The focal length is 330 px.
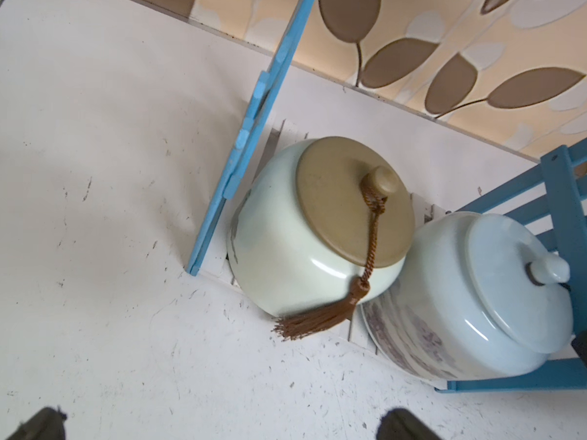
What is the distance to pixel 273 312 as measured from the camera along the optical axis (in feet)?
0.894

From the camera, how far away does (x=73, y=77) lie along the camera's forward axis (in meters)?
0.306

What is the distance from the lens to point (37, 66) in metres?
0.291

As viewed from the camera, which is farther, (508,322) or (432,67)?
(432,67)

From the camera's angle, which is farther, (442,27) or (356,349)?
(442,27)

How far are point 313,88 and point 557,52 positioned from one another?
348mm

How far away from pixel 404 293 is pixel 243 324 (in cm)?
13.7

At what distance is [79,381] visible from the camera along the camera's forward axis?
8.17 inches

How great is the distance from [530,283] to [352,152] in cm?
15.8

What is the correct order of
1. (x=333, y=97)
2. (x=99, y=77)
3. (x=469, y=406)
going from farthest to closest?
1. (x=333, y=97)
2. (x=469, y=406)
3. (x=99, y=77)

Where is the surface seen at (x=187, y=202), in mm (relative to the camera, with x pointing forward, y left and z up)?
(311, 107, 17)

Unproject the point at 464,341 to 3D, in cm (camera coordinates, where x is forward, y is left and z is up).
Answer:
(25.7, -11.6, -8.1)

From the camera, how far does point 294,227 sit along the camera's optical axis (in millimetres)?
221

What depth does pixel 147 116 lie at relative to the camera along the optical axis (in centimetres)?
33.0

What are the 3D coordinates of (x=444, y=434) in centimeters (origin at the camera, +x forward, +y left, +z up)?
(34.9, -14.3, -19.8)

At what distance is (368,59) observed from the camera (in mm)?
533

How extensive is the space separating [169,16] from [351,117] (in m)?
0.274

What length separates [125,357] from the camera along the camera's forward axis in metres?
0.230

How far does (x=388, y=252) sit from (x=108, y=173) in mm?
247

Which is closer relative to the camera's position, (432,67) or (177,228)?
(177,228)

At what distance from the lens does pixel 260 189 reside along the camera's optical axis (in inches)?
9.49

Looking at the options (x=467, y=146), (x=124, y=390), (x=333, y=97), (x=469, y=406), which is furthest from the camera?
(x=467, y=146)

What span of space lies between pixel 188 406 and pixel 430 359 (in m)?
0.200
